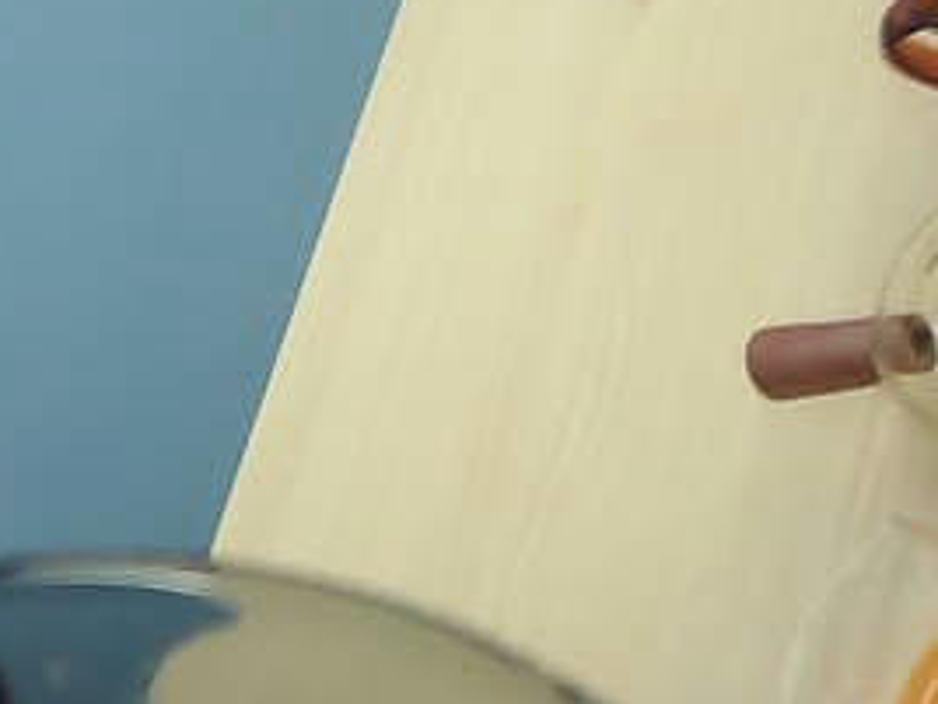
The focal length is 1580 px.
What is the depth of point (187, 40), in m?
1.899
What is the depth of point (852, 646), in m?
0.385
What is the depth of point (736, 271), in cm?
48.5
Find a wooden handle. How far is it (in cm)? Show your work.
Pixel: (820, 359)
Opposite edges: (746, 365), (935, 348)
Apparent span = √((935 - 746)² + (365 - 348)²) = 190 px
True span ≈ 4.7 cm
Depth = focal length · true span / apparent span = 1580 · 4.7 / 190 = 39.1 cm
